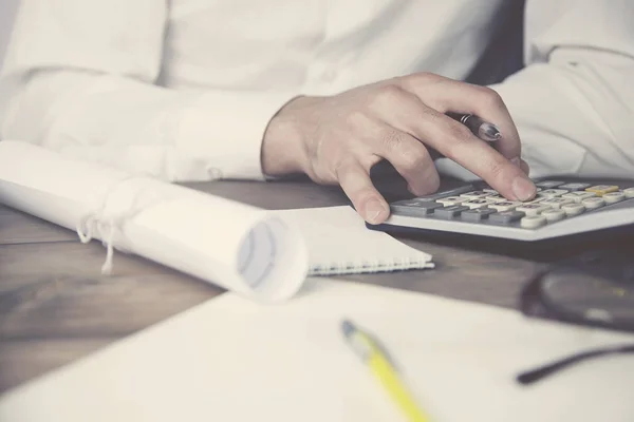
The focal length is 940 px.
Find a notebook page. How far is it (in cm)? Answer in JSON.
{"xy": [351, 244], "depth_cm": 53.6}
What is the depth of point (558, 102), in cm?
77.5
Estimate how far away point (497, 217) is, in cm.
52.8
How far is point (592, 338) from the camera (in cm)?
43.0
